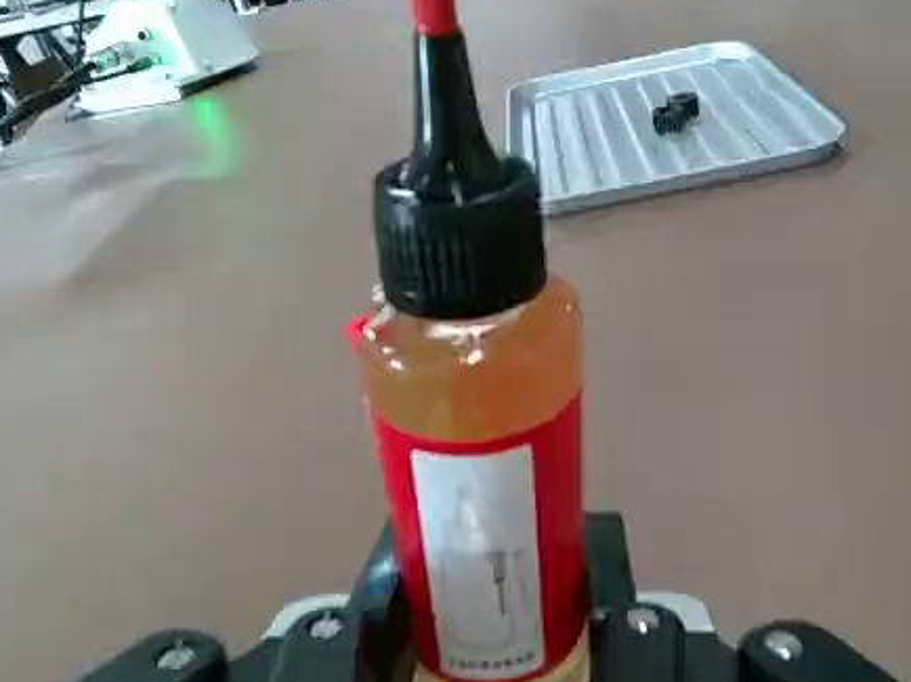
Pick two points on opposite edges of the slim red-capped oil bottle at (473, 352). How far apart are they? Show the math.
True span ≈ 3.0 cm
Edges: (360, 356), (580, 350)
Span in pixels = √((580 − 360)² + (356 − 350)²) = 220 px
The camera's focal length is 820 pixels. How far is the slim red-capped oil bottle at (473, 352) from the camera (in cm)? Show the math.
Distance from the camera = focal length × true span / span in pixels = 820 × 3.0 / 220 = 11.2 cm
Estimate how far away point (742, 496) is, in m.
0.26
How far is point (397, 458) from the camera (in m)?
0.11
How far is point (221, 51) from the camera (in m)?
1.00
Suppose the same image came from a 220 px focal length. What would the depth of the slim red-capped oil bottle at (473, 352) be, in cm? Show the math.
Distance from the camera = focal length × true span / span in pixels = 220 × 3.0 / 220 = 3.0 cm
